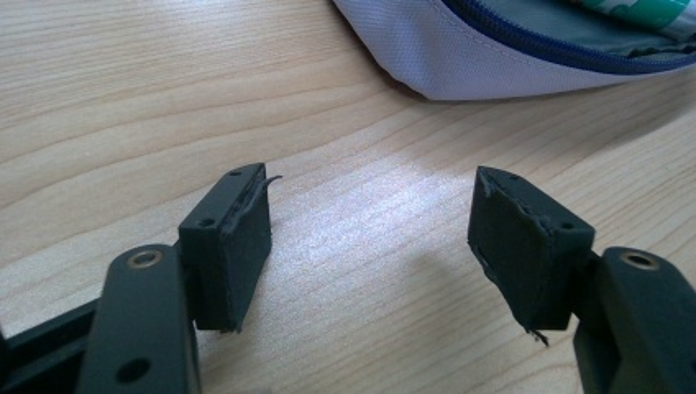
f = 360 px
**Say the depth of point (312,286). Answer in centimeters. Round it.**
About 10 centimeters.

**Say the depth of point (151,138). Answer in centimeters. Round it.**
About 11 centimeters.

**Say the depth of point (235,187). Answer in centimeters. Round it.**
About 8 centimeters.

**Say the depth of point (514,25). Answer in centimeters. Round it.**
About 11 centimeters.

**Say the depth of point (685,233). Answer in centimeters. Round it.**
About 14 centimeters.

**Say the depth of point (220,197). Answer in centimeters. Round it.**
About 8 centimeters.

